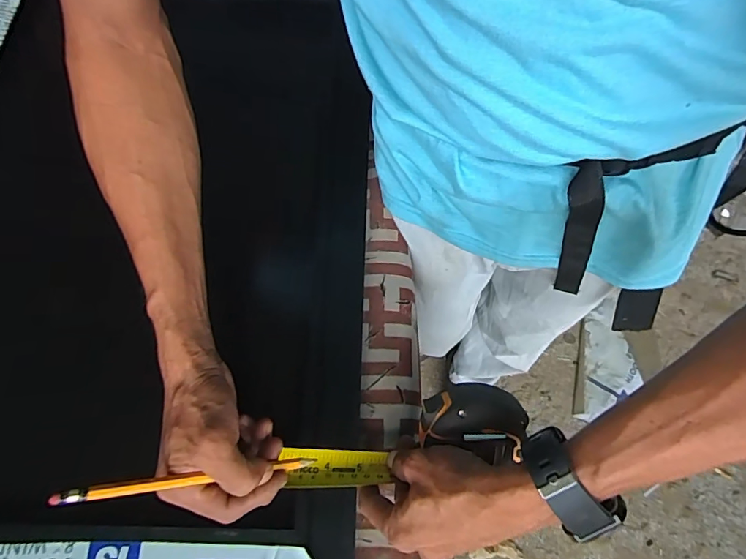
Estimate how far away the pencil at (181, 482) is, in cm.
28.1
